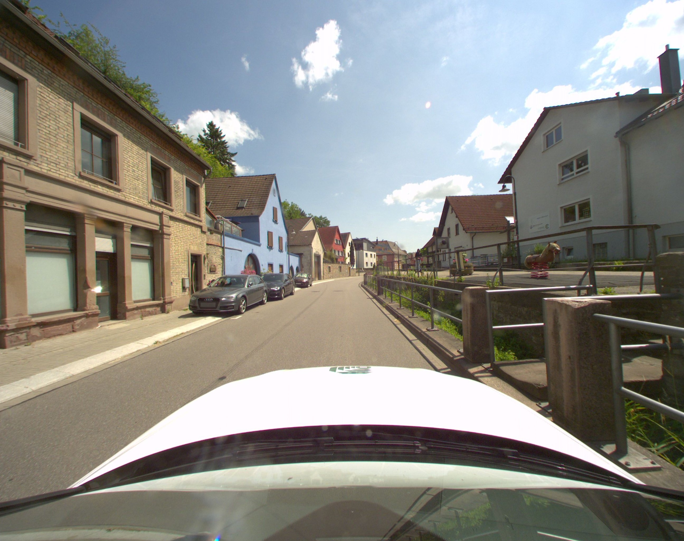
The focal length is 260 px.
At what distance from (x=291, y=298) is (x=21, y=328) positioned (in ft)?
32.6

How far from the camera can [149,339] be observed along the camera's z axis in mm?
5846

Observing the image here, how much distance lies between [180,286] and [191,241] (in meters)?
2.23

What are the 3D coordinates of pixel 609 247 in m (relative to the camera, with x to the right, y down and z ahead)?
(13.64, -1.12, 13.28)

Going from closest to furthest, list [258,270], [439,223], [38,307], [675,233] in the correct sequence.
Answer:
1. [38,307]
2. [675,233]
3. [258,270]
4. [439,223]

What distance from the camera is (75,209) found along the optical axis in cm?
687

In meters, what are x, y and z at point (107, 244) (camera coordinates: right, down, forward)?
(-7.54, -0.77, 8.07)

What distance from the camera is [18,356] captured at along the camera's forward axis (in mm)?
4842

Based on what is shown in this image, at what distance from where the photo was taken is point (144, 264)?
31.8ft

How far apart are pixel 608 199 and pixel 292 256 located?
29534mm

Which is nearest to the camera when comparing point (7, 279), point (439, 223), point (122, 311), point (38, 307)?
point (7, 279)

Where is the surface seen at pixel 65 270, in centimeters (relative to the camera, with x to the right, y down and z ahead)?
(-759, 3, 690)

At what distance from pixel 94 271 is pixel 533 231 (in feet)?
78.5

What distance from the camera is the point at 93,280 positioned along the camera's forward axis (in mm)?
7285

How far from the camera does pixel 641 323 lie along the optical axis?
169 centimetres

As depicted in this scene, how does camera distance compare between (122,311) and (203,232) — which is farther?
(203,232)

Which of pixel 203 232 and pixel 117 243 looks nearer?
pixel 117 243

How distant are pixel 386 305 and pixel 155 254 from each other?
30.6 ft

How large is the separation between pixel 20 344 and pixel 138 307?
10.9 ft

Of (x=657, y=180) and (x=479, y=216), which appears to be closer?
(x=657, y=180)

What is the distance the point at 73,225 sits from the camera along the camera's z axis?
703 centimetres

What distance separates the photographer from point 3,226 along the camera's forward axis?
536 cm

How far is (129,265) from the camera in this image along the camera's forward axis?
8.53 meters
